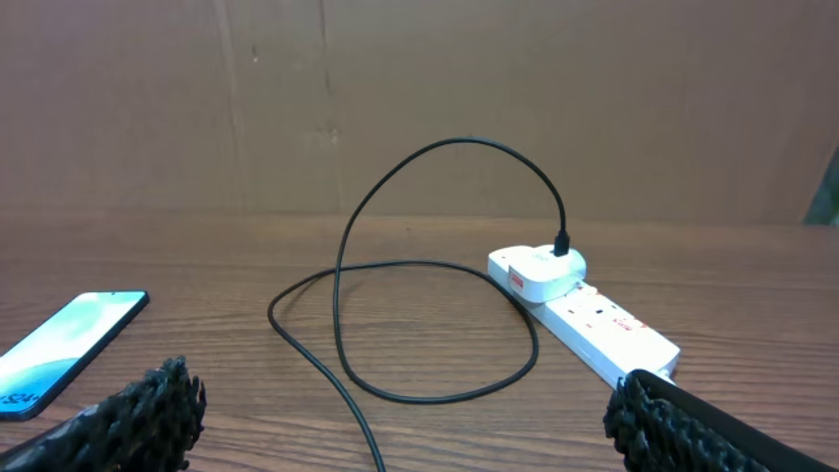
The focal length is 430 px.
(1) How far are the tips of the gripper jaws from the phone (cm)?
Solution: 41.4
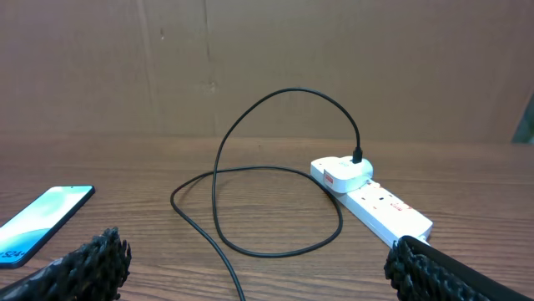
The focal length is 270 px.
(2) How far are the tips of the gripper jaws from the phone (cm)?
Solution: 41.5
